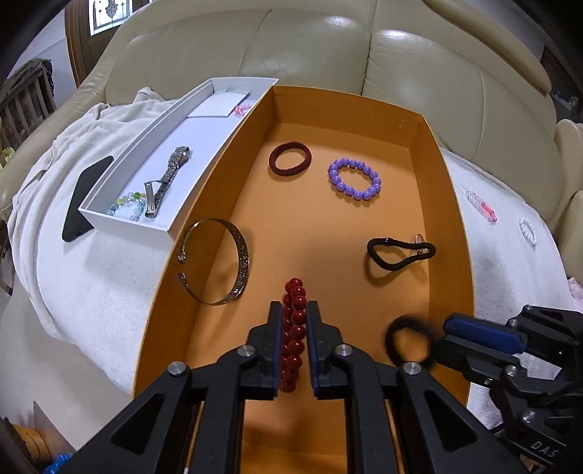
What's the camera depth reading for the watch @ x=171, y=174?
21.4 cm
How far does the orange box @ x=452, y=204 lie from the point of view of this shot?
15.2 cm
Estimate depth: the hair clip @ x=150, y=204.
18.7 cm
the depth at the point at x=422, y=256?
17.6 cm
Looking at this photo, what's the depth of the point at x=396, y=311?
16.1 cm
